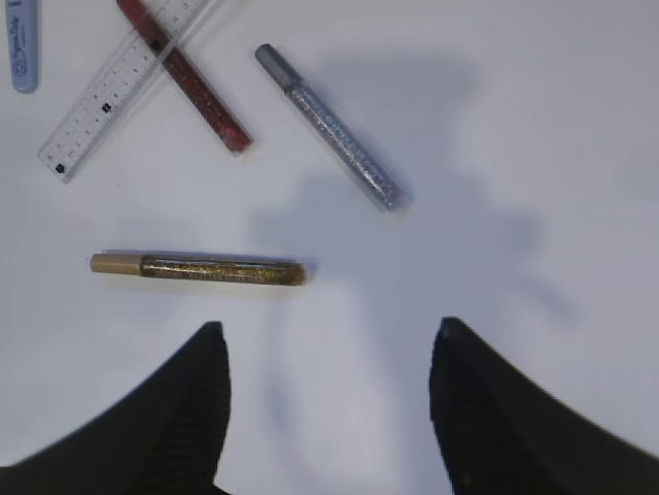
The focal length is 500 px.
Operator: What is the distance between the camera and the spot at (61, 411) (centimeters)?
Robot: About 31.1 cm from the camera.
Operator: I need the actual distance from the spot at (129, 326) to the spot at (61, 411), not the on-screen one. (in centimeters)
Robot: ~6.6 cm
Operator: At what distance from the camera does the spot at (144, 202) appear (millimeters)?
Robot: The camera is 318 mm from the spot at (144, 202).
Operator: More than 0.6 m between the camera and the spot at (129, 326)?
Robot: no
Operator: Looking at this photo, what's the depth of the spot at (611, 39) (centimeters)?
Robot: I'd estimate 29.3 cm.
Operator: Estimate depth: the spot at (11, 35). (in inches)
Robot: Roughly 13.2 in from the viewpoint.
